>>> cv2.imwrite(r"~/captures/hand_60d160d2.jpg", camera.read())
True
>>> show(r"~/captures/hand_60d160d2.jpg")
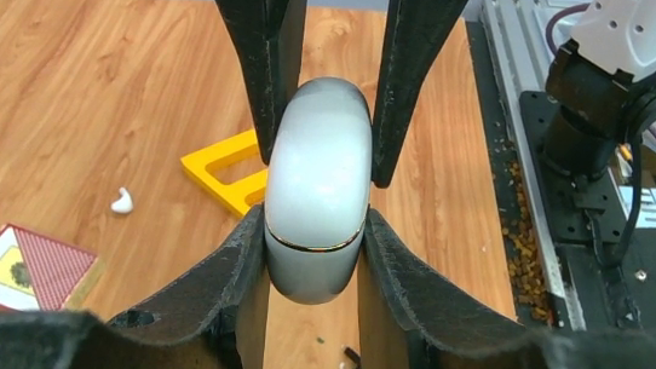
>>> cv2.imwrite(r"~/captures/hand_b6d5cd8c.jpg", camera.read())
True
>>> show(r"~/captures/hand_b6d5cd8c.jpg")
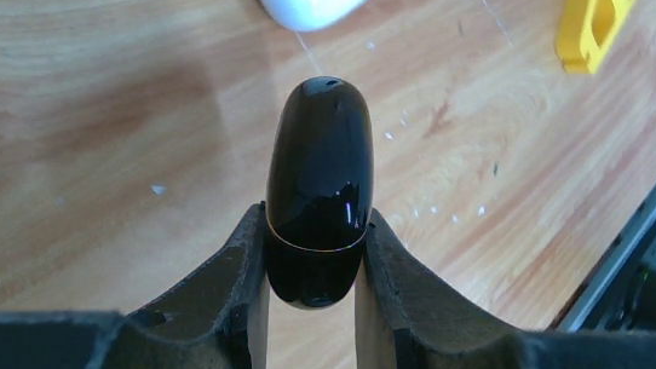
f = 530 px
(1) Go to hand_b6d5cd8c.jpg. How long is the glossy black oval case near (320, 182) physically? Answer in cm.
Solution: 5.4
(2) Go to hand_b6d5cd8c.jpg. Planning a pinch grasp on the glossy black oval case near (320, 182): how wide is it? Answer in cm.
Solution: 2.3
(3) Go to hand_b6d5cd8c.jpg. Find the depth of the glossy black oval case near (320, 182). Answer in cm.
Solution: 11.0
